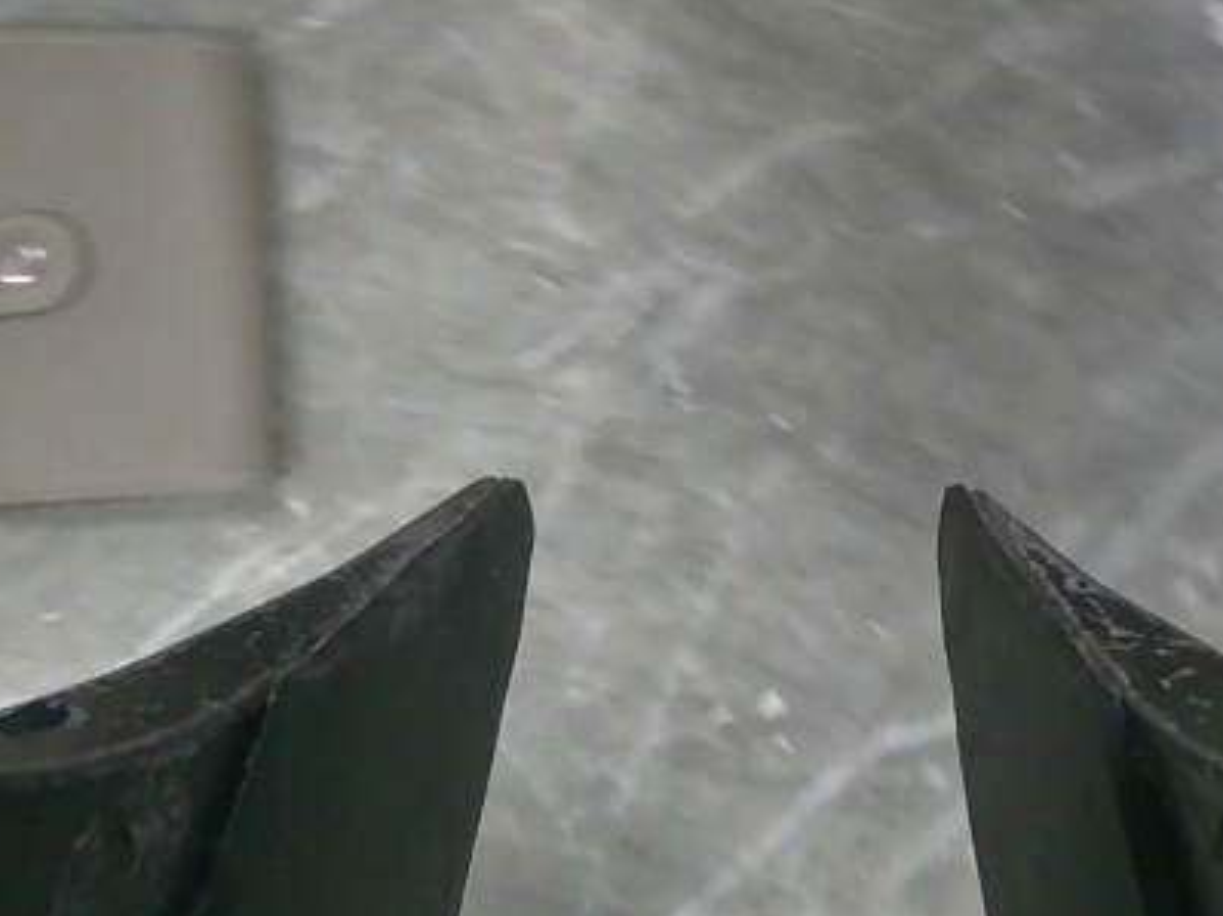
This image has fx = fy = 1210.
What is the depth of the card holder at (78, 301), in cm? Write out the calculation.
Physical size ≈ 10.6 cm
Edges: (66, 31), (85, 496)
Size in the image = √((85 − 66)² + (496 − 31)²) = 465 px
Depth = focal length × physical size ÷ size in the image = 1210 × 10.6 ÷ 465 = 27.6 cm
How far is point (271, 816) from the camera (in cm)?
8.2
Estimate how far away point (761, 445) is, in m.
0.31
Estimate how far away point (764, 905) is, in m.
0.30
